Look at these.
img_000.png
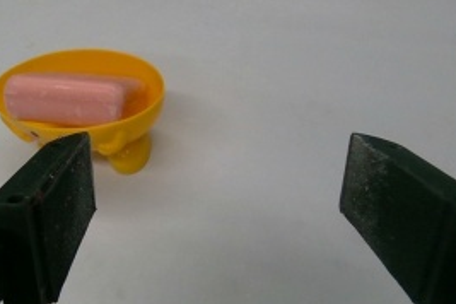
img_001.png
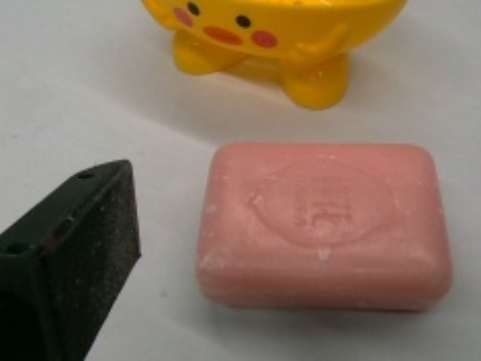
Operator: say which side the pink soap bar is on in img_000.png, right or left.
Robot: left
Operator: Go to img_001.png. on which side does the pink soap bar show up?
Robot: right
